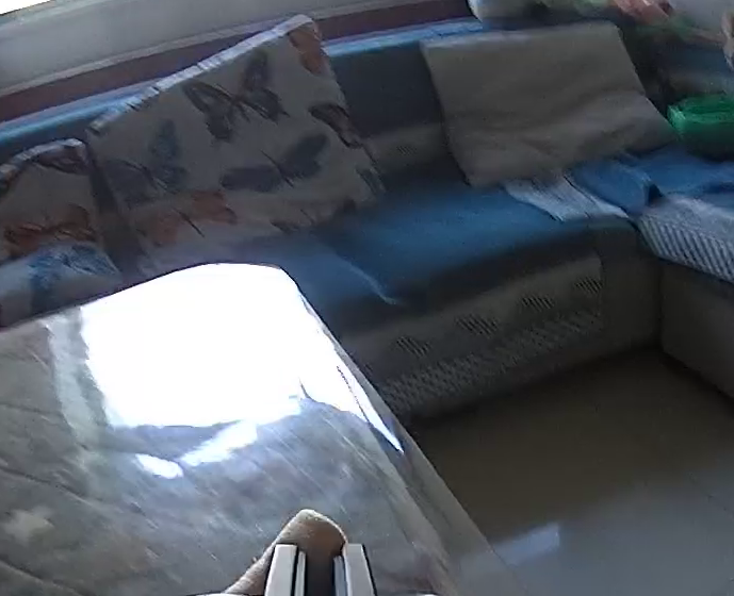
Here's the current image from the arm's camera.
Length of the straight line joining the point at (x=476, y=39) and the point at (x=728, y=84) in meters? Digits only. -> 0.68
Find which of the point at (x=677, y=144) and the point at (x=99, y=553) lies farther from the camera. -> point at (x=677, y=144)
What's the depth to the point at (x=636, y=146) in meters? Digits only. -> 1.89
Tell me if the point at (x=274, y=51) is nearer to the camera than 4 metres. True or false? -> true
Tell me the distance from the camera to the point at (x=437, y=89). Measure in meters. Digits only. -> 2.01
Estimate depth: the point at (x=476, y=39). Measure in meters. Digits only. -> 1.99
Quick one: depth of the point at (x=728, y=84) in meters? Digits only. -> 1.90
